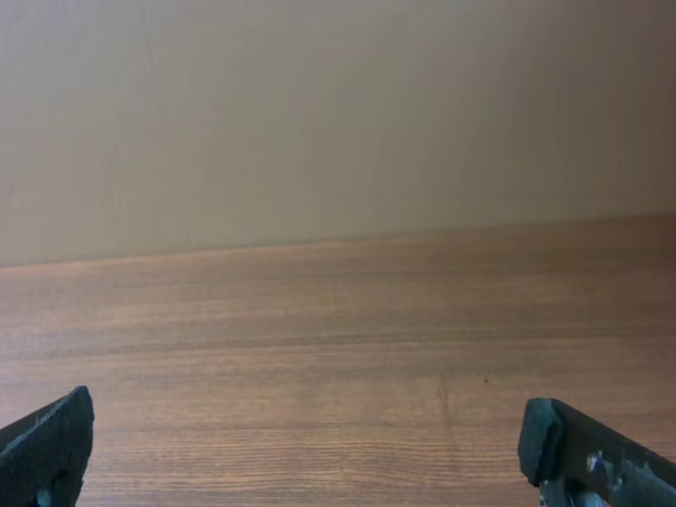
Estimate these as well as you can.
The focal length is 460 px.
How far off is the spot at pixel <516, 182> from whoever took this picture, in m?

Approximately 0.602 m.

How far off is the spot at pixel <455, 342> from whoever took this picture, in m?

Approximately 0.414 m.

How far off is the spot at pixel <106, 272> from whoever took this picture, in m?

Approximately 0.603 m.

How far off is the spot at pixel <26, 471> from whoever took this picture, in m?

Approximately 0.071 m.

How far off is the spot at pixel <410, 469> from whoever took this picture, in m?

Approximately 0.299 m.

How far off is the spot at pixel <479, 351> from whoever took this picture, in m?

Approximately 0.401 m.

